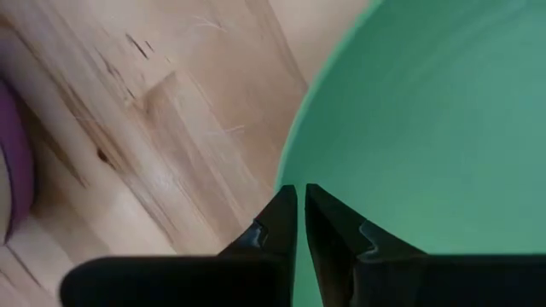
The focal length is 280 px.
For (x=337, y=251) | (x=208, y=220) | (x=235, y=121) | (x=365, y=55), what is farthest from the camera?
(x=208, y=220)

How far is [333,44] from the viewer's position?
11.8 cm

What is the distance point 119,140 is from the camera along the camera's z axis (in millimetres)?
163

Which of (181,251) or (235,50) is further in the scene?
(181,251)

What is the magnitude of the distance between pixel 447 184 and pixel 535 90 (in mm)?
50

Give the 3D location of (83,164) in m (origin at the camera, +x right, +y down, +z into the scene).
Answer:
(-0.122, 0.006, 0.176)

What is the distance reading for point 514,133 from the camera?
11.7cm

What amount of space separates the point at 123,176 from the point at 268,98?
0.352ft

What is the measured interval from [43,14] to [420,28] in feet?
0.616

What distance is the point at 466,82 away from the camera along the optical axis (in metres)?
0.114

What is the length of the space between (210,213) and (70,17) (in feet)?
0.424

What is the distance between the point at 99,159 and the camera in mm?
172

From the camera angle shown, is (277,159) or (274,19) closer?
(274,19)

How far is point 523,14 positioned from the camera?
10.2 cm

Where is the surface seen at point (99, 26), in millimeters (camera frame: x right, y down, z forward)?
(-89, -66, 141)

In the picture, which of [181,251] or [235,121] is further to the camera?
[181,251]

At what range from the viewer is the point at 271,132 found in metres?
0.138

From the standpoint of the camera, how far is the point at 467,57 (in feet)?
0.366

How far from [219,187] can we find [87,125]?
89 mm

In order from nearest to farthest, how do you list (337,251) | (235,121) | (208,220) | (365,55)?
(337,251) < (365,55) < (235,121) < (208,220)

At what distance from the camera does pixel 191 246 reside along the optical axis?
0.178 meters

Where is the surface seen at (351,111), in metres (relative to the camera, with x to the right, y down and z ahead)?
(0.037, -0.020, 0.129)

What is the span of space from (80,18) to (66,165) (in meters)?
0.093
